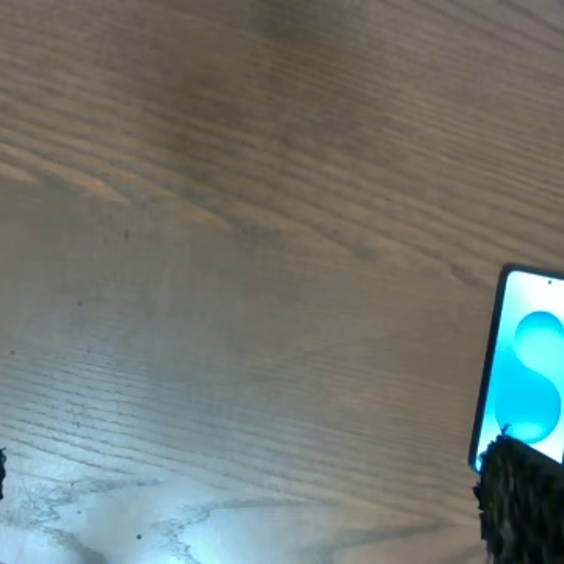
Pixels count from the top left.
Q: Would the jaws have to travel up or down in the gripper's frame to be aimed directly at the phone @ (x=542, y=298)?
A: down
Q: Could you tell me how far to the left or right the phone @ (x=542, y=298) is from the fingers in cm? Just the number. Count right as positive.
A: 22.8
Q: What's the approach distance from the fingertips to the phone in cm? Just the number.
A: 27.3
